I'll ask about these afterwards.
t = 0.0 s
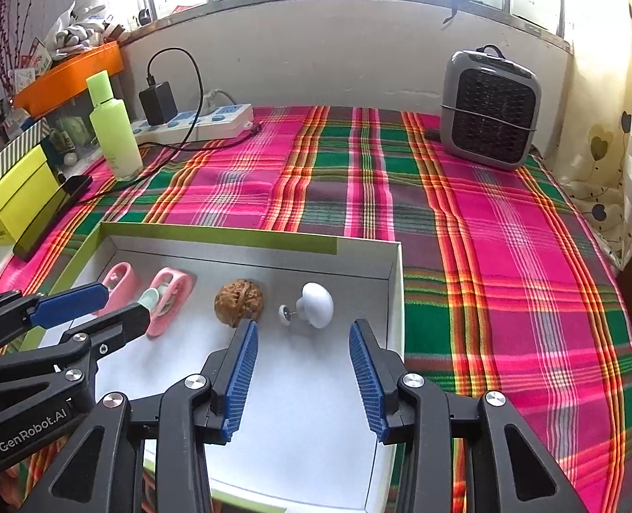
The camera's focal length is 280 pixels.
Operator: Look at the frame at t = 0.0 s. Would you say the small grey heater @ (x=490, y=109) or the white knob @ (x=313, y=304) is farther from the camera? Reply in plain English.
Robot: The small grey heater sits farther back.
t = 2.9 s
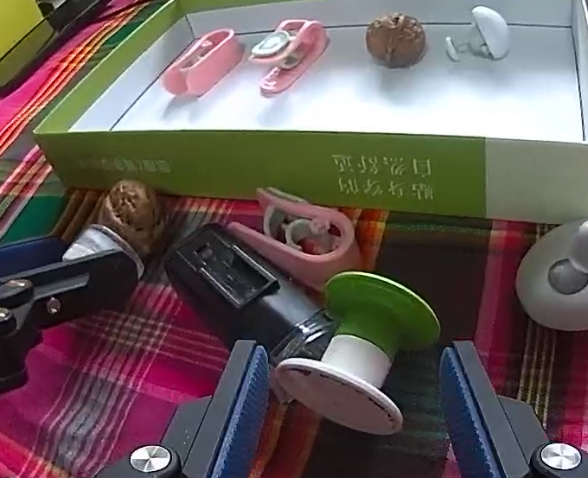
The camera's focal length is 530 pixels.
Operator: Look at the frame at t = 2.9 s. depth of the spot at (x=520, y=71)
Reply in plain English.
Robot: Close to 0.222 m.
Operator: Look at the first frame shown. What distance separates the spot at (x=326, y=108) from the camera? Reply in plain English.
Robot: Looks like 0.406 m.
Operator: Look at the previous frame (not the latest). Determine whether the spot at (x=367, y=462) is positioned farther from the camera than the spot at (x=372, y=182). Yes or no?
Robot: No
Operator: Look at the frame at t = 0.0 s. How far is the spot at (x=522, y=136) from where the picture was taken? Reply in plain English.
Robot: About 0.236 m.
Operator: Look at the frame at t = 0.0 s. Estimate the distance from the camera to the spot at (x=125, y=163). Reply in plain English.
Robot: 0.293 m, roughly.
